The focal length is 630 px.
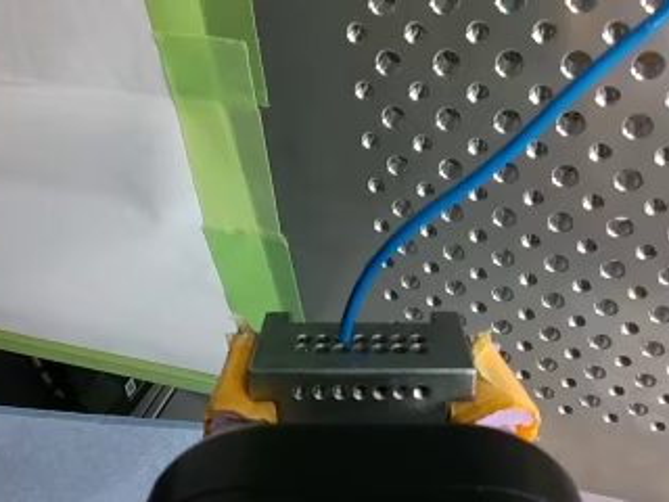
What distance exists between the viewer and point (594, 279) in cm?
24.4

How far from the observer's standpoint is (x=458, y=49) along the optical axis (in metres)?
0.206

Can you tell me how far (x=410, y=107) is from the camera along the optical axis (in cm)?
22.6

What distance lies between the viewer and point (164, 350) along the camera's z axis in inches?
15.90

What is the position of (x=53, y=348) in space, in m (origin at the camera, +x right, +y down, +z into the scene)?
(-0.202, 0.070, 0.457)

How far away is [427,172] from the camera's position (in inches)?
9.49

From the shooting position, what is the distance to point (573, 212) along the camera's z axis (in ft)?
0.752

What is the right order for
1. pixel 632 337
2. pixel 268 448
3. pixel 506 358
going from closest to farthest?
pixel 268 448 < pixel 632 337 < pixel 506 358

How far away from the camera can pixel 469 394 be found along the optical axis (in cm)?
11.4

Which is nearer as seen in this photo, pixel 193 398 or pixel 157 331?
pixel 157 331

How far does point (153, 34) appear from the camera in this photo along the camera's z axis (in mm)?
247

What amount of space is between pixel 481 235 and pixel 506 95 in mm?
63

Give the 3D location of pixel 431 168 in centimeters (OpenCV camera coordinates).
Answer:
(3.7, -3.1, 23.9)

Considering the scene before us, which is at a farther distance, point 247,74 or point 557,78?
point 247,74

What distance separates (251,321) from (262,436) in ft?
0.847

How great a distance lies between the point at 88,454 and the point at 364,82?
0.345 metres

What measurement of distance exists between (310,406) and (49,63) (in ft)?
0.747

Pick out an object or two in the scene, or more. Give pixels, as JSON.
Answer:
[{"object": "blue cable", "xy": [488, 166]}]
